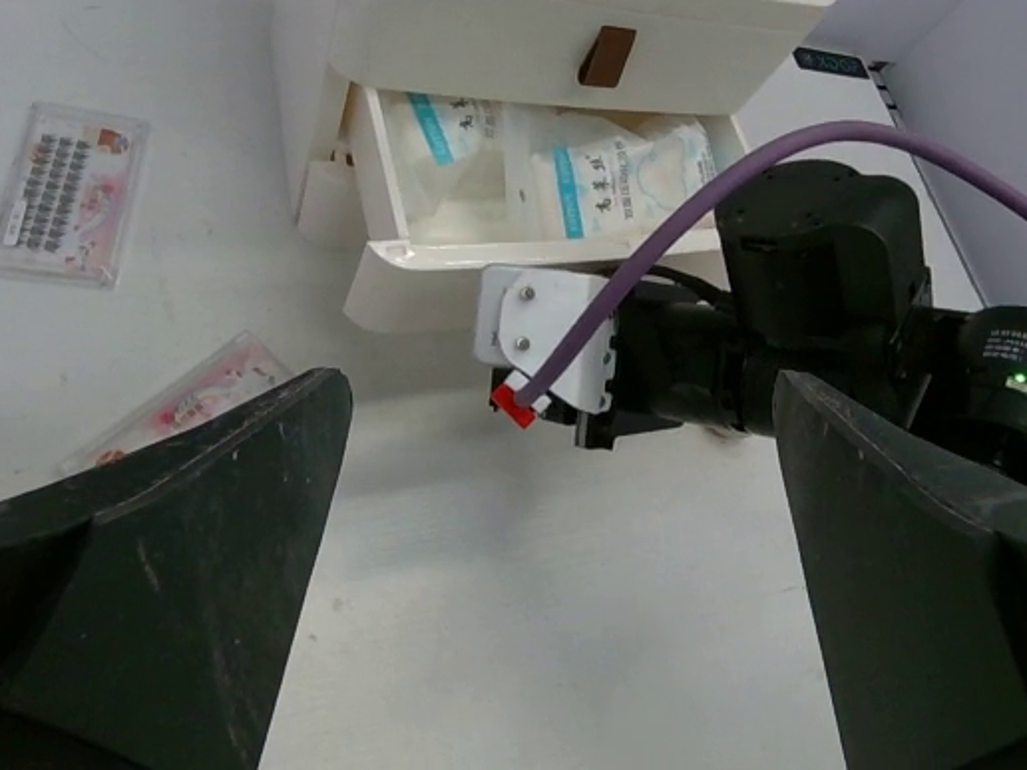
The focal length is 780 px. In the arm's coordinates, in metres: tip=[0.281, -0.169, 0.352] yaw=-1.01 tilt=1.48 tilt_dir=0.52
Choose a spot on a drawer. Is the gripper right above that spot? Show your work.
Drawer: pixel (422, 267)
Where the gripper would land: (301, 652)
Offset right in the picture ~ 0.002 m
Offset up in the picture ~ 0.139 m
Picture right, in the arm's axes = (cos(yaw), sin(yaw)) = (cos(-1.01), sin(-1.01)) = (0.532, -0.847)
Picture up, in the arm's axes = (-sin(yaw), cos(yaw)) = (0.847, 0.532)
Move = offset right * picture right + offset up * picture up = 0.002 * (0.532, -0.847) + 0.139 * (0.847, 0.532) = (0.119, 0.072) m
New position = tip + move = (0.281, -0.169) + (0.119, 0.072) = (0.400, -0.097) m
Length of the move = sqrt(0.119**2 + 0.072**2) = 0.139 m
Lined up (within 0.02 m)? 0.139 >= 0.02, so no
